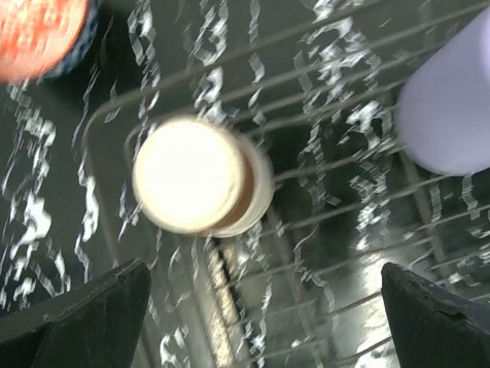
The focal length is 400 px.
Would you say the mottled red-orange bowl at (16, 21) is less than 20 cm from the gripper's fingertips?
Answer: no
